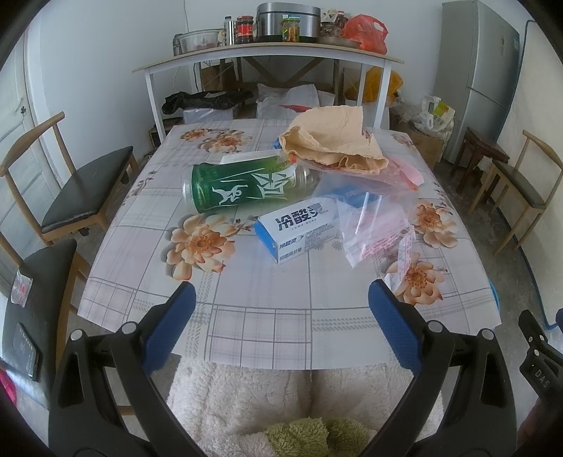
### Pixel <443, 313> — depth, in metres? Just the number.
0.187

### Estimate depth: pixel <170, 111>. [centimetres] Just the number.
99.2

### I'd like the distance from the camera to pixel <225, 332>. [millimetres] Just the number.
185

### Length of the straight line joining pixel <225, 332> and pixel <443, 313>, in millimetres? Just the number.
247

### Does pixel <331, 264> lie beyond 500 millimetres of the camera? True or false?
False.

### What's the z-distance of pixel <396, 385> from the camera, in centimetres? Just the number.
15.9

